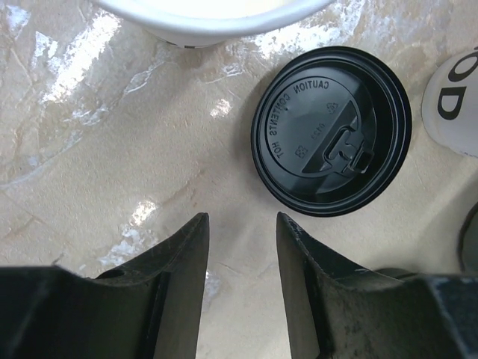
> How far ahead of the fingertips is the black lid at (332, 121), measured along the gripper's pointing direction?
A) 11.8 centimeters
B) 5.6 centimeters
B
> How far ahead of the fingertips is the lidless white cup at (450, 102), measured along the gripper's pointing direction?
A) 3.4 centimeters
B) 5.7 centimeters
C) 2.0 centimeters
B
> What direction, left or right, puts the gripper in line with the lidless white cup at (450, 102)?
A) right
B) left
A
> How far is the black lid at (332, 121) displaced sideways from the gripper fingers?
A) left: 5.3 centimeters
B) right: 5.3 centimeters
B
